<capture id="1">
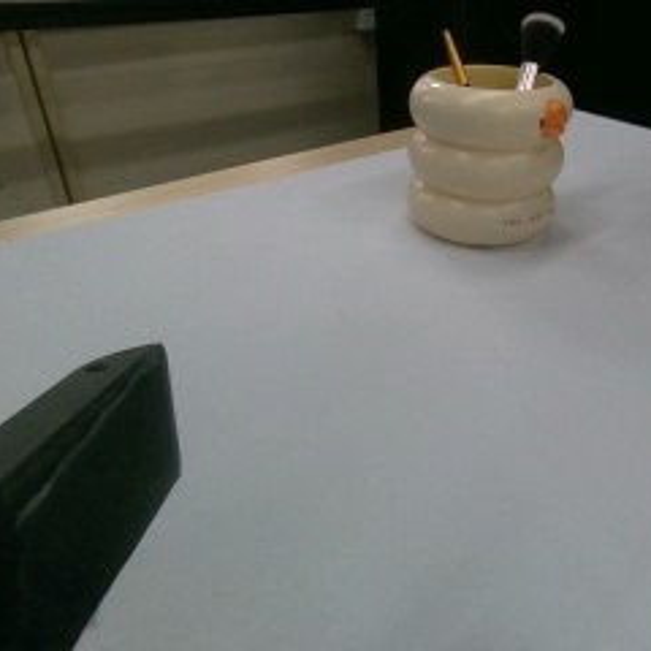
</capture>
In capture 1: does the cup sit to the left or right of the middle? right
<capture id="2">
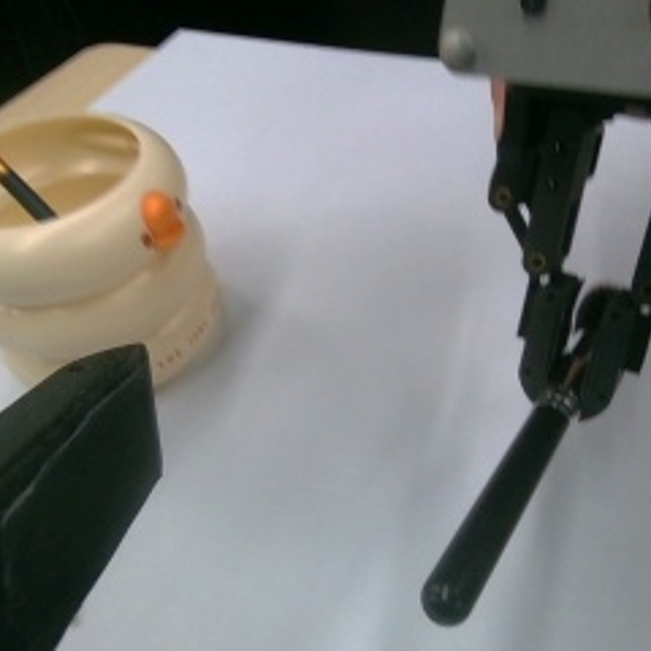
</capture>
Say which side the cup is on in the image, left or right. left
